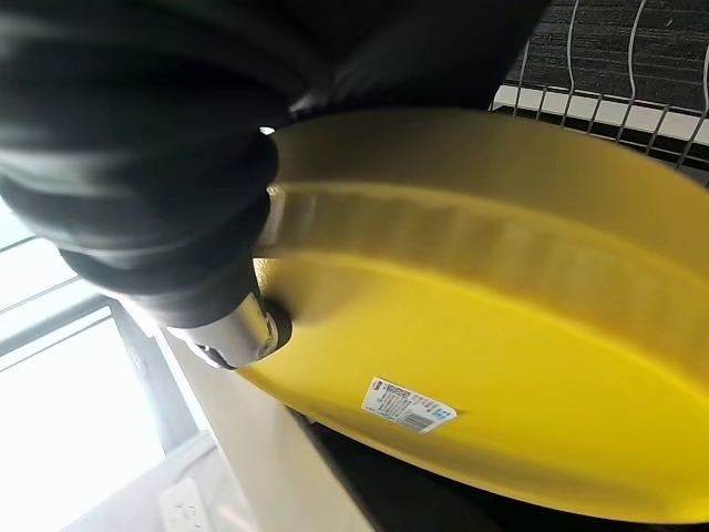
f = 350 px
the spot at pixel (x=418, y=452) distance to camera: 8.7 in
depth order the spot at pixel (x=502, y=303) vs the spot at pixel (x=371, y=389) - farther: the spot at pixel (x=371, y=389)
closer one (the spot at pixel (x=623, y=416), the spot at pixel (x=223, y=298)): the spot at pixel (x=223, y=298)
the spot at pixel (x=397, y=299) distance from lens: 4.7 in
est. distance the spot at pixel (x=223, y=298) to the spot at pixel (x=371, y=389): 4.9 in
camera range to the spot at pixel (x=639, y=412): 4.7 in
